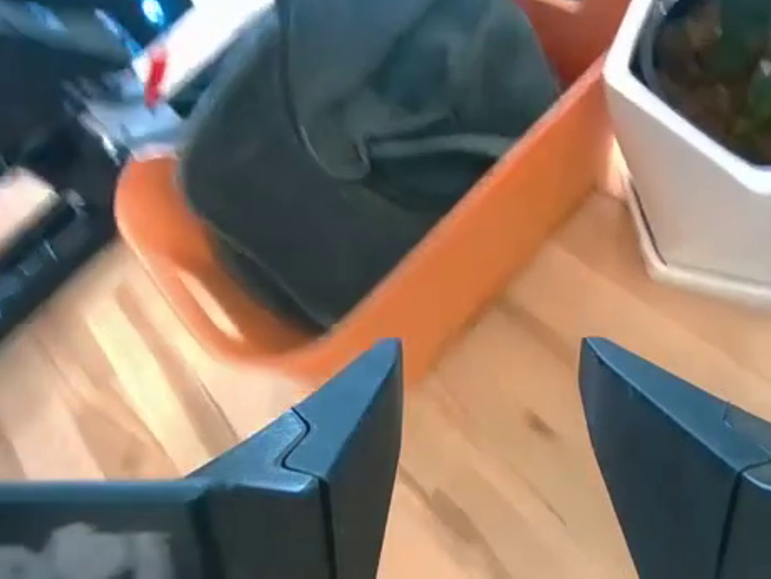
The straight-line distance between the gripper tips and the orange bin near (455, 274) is 15.5 centimetres.
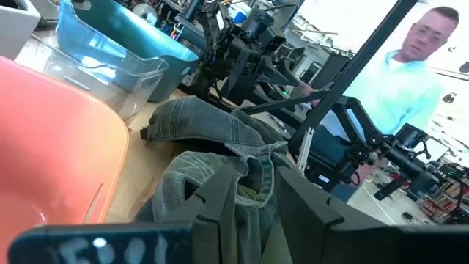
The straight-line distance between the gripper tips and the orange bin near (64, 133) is 17.7 centimetres.
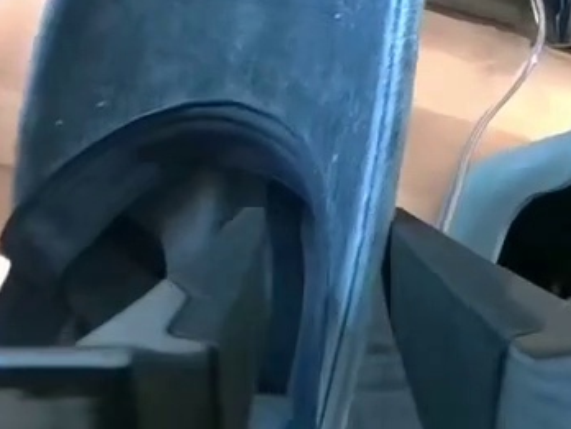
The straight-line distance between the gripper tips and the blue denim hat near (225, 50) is 6.0 centimetres.
